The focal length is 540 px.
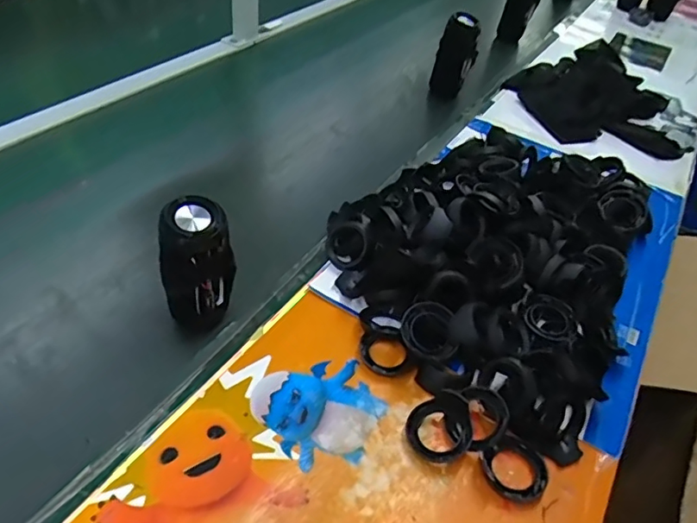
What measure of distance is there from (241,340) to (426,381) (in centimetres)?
20.5

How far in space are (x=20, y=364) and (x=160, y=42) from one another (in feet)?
5.01

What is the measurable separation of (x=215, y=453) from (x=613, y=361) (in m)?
0.44

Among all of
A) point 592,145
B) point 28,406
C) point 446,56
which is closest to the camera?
point 28,406

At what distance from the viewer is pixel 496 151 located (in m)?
0.80

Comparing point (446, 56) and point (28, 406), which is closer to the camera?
point (28, 406)

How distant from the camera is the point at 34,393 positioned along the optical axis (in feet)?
1.69

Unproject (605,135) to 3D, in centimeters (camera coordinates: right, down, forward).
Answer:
(46.3, -22.6, 97.6)

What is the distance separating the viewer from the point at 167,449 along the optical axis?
0.48 m

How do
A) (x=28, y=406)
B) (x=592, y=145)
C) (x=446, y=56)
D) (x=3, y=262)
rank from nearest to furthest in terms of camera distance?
(x=28, y=406), (x=3, y=262), (x=592, y=145), (x=446, y=56)

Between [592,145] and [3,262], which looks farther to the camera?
[592,145]

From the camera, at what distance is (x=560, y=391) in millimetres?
535

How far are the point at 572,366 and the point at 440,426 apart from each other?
147 mm

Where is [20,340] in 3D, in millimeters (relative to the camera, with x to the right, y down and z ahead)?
(-342, 82, 566)

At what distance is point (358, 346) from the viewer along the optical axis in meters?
0.59

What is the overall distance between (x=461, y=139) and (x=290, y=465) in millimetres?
673

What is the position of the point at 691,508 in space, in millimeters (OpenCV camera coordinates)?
(396, 285, 626)

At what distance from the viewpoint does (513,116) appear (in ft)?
3.59

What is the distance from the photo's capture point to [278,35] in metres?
1.23

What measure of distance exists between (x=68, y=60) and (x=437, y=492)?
1.62 meters

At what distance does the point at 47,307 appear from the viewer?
1.976 feet

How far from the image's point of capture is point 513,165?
776mm

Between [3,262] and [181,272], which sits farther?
[3,262]
